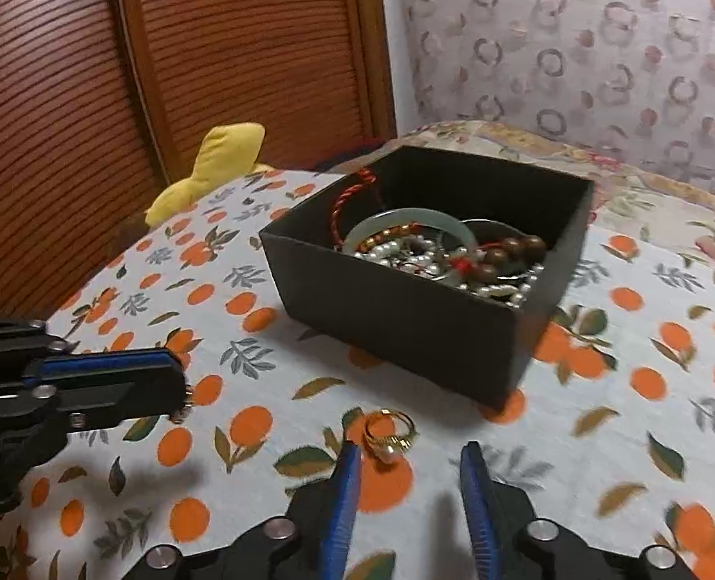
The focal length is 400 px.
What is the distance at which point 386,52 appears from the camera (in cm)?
183.2

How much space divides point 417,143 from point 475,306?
3.759 feet

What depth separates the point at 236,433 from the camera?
0.166m

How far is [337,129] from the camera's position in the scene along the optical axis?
117.6 centimetres

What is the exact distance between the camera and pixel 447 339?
0.143m

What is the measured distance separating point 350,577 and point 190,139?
910 millimetres

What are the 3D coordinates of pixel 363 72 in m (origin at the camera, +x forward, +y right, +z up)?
(1.164, -0.002, 0.716)

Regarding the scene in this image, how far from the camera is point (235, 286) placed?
260 millimetres

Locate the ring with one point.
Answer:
[389, 427]

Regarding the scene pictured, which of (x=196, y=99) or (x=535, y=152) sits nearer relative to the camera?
(x=196, y=99)

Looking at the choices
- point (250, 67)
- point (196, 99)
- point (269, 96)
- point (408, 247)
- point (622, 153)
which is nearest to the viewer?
point (408, 247)

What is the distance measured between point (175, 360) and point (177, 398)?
13mm

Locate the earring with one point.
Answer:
(188,400)

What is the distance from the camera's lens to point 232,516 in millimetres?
134

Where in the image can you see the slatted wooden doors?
(58, 84)

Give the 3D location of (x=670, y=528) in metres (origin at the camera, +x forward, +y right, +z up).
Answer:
(0.090, 0.113, -0.083)

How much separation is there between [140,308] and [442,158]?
0.237 metres

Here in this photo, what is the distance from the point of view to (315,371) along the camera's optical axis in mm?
186

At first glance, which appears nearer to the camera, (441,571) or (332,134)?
(441,571)

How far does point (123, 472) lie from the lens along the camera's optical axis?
158 millimetres
